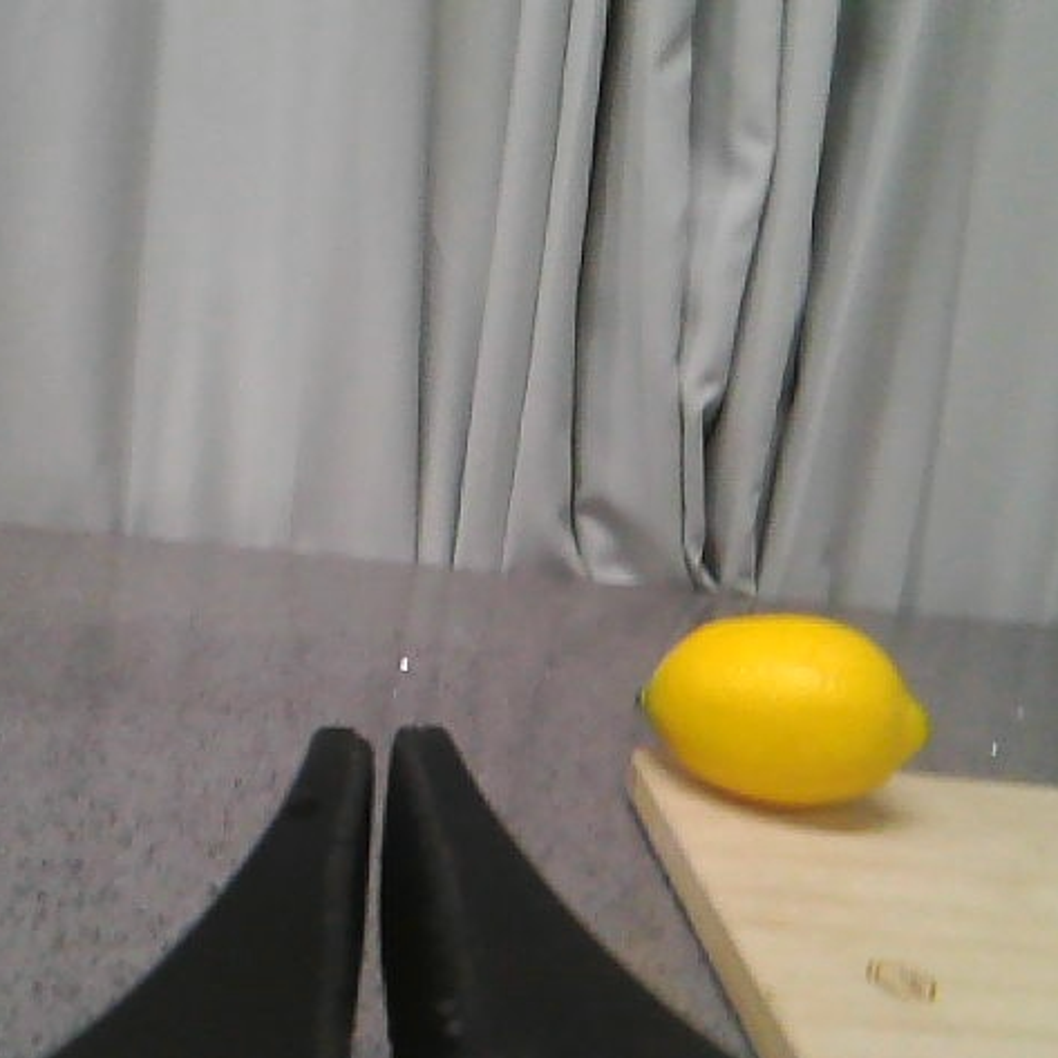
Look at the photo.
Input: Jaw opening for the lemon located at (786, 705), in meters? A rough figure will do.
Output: Approximately 0.08 meters
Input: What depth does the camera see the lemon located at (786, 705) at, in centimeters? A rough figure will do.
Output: Approximately 35 centimeters
